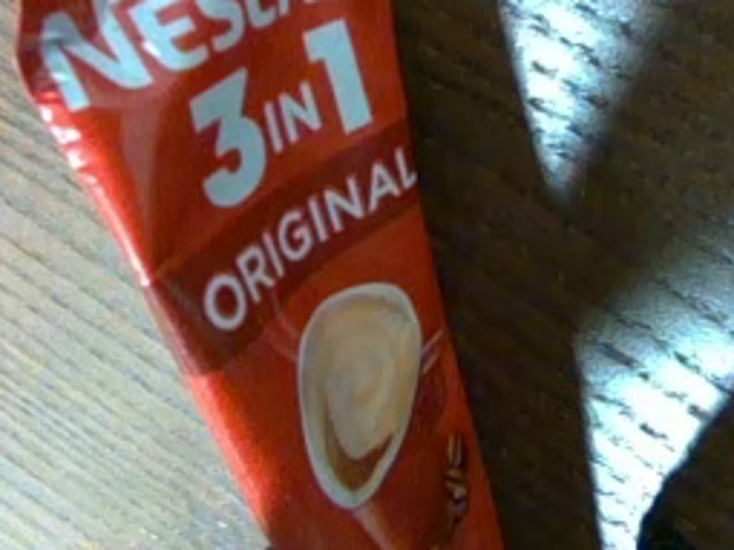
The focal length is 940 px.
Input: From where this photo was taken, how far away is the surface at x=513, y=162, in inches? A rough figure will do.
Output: Close to 3in.
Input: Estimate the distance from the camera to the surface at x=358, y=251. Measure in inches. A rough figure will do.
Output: It's roughly 3in from the lens.
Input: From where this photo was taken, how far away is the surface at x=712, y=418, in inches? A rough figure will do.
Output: Estimated at 3in.
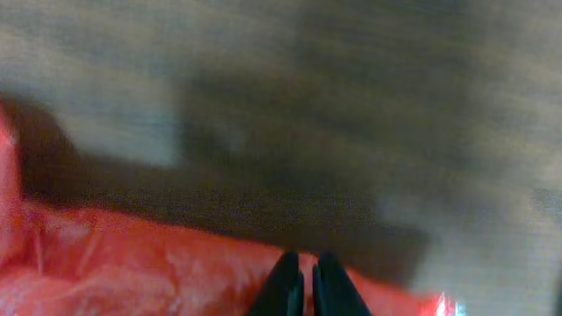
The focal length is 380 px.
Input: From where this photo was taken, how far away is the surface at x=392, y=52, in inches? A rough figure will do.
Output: Close to 4in.
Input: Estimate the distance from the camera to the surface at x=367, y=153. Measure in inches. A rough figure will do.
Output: It's roughly 4in from the lens.
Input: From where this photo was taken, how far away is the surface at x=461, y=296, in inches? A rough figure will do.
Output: Estimated at 4in.
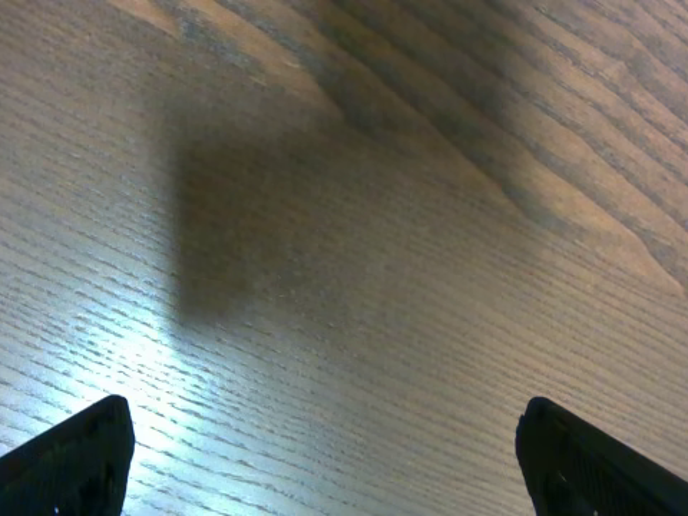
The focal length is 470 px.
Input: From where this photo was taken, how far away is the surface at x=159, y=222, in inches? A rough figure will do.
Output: Close to 6in.
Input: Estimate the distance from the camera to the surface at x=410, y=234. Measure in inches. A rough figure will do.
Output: It's roughly 7in from the lens.
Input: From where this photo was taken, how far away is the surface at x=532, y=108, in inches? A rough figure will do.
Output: Estimated at 7in.
